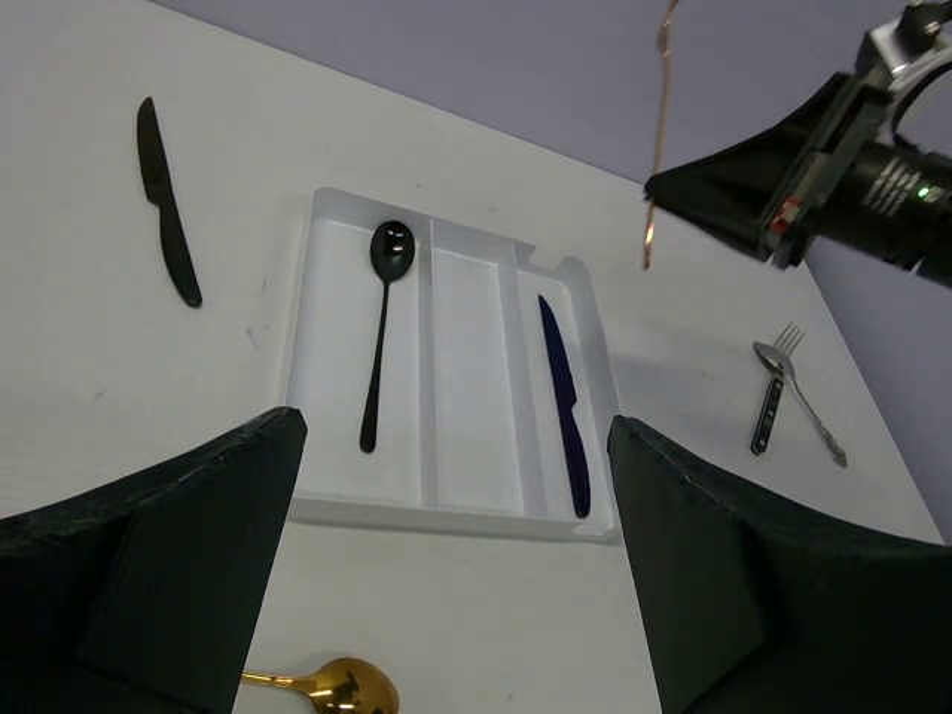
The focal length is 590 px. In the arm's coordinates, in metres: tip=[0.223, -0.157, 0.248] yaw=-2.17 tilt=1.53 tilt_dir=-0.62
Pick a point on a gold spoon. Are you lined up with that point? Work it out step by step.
Gold spoon: pixel (348, 684)
Spot straight below the gripper: (271, 624)
Gap right in the image ≈ 0.045 m
Gap up in the image ≈ -0.027 m
Image right, in the arm's axes = (cos(yaw), sin(yaw)) = (cos(-2.17), sin(-2.17)) = (-0.564, -0.826)
Image up, in the arm's axes = (-sin(yaw), cos(yaw)) = (0.826, -0.564)
Move = gap right × image right + gap up × image up = 0.045 × (-0.564, -0.826) + (-0.027) × (0.826, -0.564) = (-0.048, -0.022) m
New position = tip + move = (0.223, -0.157) + (-0.048, -0.022) = (0.175, -0.179) m
Length of the move = √((-0.048)² + (-0.022)²) = 0.053 m
Lined up (within 0.02 m)? 0.053 ≥ 0.02, so no
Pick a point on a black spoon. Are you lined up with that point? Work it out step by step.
Black spoon: pixel (391, 244)
Spot straight below the gripper: (271, 624)
Gap right in the image ≈ 0.027 m
Gap up in the image ≈ 0.286 m
Image right, in the arm's axes = (cos(yaw), sin(yaw)) = (cos(-2.17), sin(-2.17)) = (-0.564, -0.826)
Image up, in the arm's axes = (-sin(yaw), cos(yaw)) = (0.826, -0.564)
Move = gap right × image right + gap up × image up = 0.027 × (-0.564, -0.826) + 0.286 × (0.826, -0.564) = (0.221, -0.184) m
New position = tip + move = (0.223, -0.157) + (0.221, -0.184) = (0.444, -0.341) m
Length of the move = √(0.221² + (-0.184)²) = 0.288 m
Lined up (within 0.02 m)? 0.288 ≥ 0.02, so no
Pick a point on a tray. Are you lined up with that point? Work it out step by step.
Tray: pixel (467, 460)
Spot straight below the gripper: (271, 624)
Gap right in the image ≈ 0.113 m
Gap up in the image ≈ 0.125 m
Image right, in the arm's axes = (cos(yaw), sin(yaw)) = (cos(-2.17), sin(-2.17)) = (-0.564, -0.826)
Image up, in the arm's axes = (-sin(yaw), cos(yaw)) = (0.826, -0.564)
Move = gap right × image right + gap up × image up = 0.113 × (-0.564, -0.826) + 0.125 × (0.826, -0.564) = (0.040, -0.164) m
New position = tip + move = (0.223, -0.157) + (0.040, -0.164) = (0.263, -0.321) m
Length of the move = √(0.040² + (-0.164)²) = 0.169 m
Lined up (within 0.02 m)? 0.169 ≥ 0.02, so no
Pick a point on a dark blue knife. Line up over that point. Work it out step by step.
Dark blue knife: pixel (563, 383)
Spot straight below the gripper: (271, 624)
Gap right in the image ≈ 0.198 m
Gap up in the image ≈ 0.215 m
Image right, in the arm's axes = (cos(yaw), sin(yaw)) = (cos(-2.17), sin(-2.17)) = (-0.564, -0.826)
Image up, in the arm's axes = (-sin(yaw), cos(yaw)) = (0.826, -0.564)
Move = gap right × image right + gap up × image up = 0.198 × (-0.564, -0.826) + 0.215 × (0.826, -0.564) = (0.066, -0.285) m
New position = tip + move = (0.223, -0.157) + (0.066, -0.285) = (0.289, -0.442) m
Length of the move = √(0.066² + (-0.285)²) = 0.293 m
Lined up already (within 0.02 m)? 0.293 ≥ 0.02, so no
